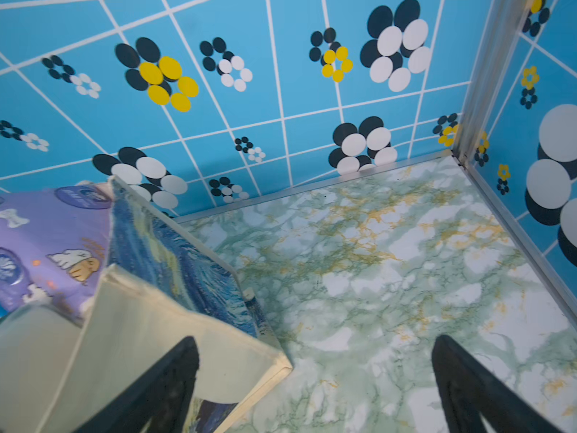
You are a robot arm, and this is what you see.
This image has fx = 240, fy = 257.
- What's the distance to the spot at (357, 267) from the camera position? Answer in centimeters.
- 42.9 centimetres.
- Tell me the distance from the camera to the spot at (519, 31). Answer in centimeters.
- 35.2 centimetres.
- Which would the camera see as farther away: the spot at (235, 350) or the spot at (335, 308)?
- The spot at (335, 308).
